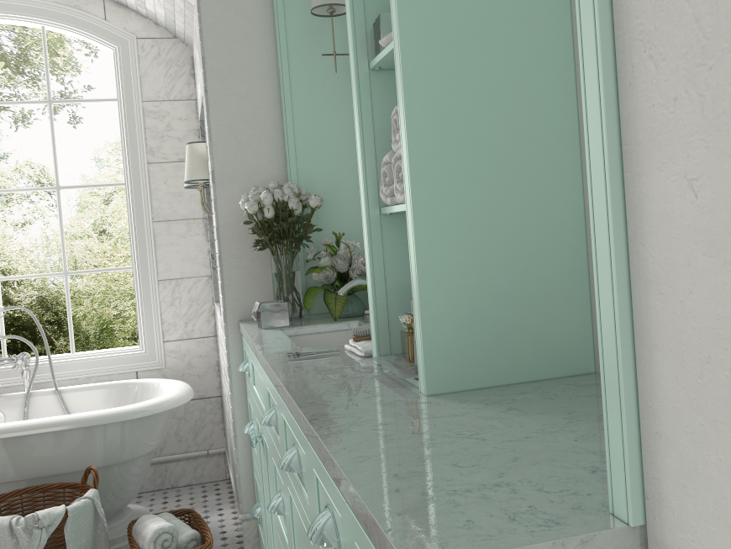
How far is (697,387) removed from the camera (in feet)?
2.67

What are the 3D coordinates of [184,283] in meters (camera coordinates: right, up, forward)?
(-1.14, -0.06, 4.71)

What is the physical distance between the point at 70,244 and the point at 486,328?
8559 millimetres

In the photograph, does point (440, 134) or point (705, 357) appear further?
point (440, 134)

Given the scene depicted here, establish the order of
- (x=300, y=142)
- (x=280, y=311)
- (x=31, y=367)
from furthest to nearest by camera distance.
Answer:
(x=31, y=367), (x=300, y=142), (x=280, y=311)

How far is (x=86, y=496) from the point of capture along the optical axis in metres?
3.22

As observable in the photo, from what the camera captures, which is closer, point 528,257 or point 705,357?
point 705,357

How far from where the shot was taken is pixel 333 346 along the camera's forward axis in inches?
101

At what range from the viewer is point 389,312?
7.10ft

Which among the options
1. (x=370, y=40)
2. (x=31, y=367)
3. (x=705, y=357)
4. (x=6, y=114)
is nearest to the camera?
(x=705, y=357)

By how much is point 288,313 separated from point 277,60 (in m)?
1.23

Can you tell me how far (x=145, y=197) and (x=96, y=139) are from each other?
17.3 ft

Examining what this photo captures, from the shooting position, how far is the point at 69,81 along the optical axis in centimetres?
924

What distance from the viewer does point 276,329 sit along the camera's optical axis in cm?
318

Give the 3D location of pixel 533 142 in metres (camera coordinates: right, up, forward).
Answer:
(0.40, 0.32, 1.77)

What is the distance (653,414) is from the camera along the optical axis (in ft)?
2.95

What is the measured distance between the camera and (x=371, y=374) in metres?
2.03

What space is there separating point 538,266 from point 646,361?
2.92 feet

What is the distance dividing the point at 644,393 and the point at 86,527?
2869mm

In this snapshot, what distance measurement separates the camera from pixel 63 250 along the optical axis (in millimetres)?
4560

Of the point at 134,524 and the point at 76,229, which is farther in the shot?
the point at 76,229

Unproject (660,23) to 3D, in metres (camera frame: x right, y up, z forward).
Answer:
(0.33, 0.28, 0.81)

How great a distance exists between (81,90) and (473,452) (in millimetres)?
9190
